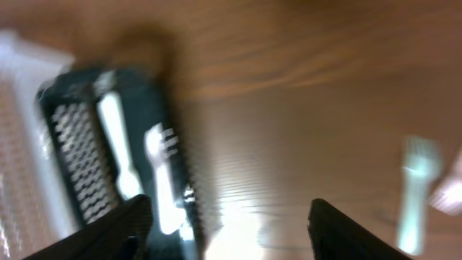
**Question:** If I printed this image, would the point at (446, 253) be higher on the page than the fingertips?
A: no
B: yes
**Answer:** A

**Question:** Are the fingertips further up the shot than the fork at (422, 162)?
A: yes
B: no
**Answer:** B

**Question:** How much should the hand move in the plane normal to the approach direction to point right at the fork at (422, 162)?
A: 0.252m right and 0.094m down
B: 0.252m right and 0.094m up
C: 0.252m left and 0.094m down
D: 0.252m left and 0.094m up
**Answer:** A

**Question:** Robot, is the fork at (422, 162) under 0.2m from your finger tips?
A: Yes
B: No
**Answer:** B

